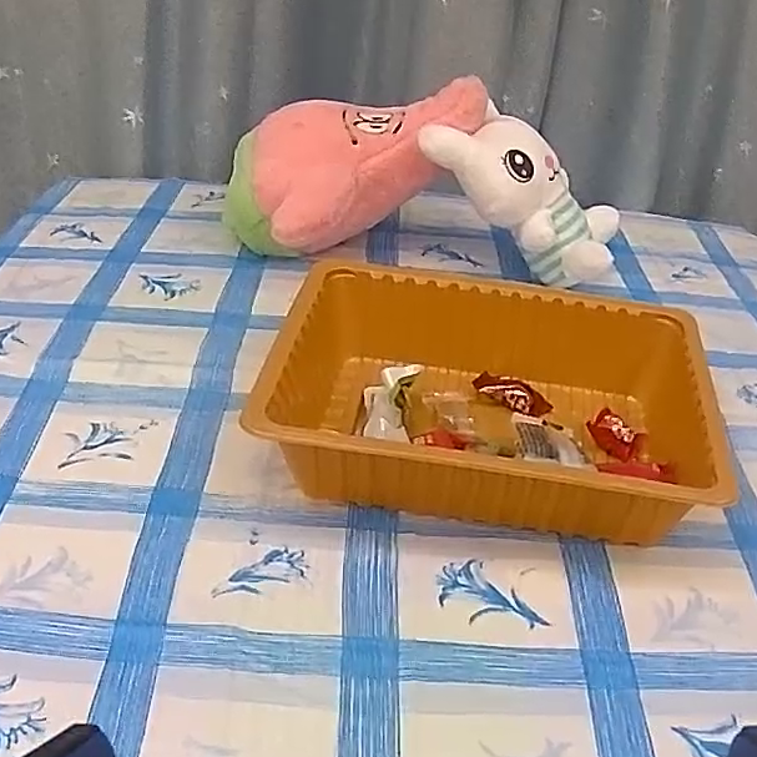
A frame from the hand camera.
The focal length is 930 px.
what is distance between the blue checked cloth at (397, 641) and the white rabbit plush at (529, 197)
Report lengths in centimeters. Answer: ~43.8 centimeters
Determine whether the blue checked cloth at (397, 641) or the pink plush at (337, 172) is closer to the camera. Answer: the blue checked cloth
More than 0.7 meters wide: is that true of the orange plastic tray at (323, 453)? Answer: no
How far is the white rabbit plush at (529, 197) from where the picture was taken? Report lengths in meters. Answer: ~0.743 meters
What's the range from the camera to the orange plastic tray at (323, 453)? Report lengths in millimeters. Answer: ~507 millimeters
